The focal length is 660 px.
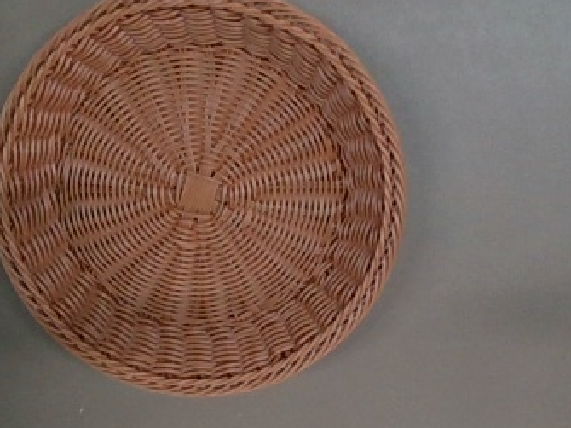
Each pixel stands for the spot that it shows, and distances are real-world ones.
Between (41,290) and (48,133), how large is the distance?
114mm

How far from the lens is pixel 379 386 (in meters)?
0.553

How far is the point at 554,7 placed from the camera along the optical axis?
505mm

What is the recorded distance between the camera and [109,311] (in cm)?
50.8

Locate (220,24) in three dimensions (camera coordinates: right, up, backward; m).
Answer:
(-0.045, 0.129, -0.456)

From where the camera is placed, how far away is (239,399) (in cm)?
54.8

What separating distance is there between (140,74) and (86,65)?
0.132 feet

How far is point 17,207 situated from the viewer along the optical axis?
466 millimetres

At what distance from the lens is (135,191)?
0.499 m

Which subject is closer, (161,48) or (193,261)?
(161,48)

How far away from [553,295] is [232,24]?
33.4 cm

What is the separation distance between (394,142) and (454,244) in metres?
0.121

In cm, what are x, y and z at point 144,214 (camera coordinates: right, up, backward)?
(-10.9, 0.0, -50.3)

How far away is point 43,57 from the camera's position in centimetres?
43.6

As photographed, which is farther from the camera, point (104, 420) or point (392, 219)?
point (104, 420)

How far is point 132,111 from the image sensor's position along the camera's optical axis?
488 mm

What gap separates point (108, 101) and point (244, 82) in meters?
0.101

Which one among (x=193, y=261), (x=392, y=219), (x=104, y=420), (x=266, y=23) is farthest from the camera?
(x=104, y=420)

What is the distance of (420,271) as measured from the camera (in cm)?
53.7

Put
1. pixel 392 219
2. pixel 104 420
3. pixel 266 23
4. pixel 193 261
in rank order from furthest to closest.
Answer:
pixel 104 420, pixel 193 261, pixel 392 219, pixel 266 23

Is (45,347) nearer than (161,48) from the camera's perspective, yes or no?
No

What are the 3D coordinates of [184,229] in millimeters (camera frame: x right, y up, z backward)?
(-78, -12, -507)

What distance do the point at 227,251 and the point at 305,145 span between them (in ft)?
0.331
